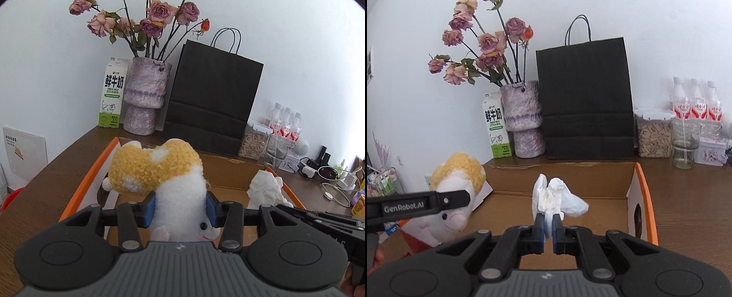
Measured from the camera, the surface at <627, 98> is 43.3cm away.
The brown table near <700, 206> sits 24.3cm from the camera.
The camera's distance to the crumpled white tissue near <560, 197> comes out to 15.3cm.
Of the two, the surface at <654, 29> and the box near <644, 192>, the one nearest the camera is the box near <644, 192>.
